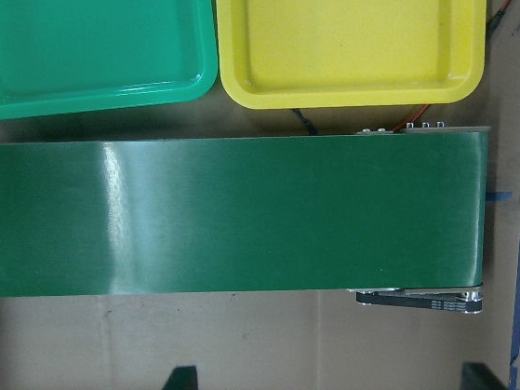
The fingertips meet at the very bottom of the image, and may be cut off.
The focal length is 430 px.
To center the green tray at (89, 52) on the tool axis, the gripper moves 0.229 m to the left and 0.204 m up.
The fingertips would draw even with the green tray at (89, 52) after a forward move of 0.312 m.
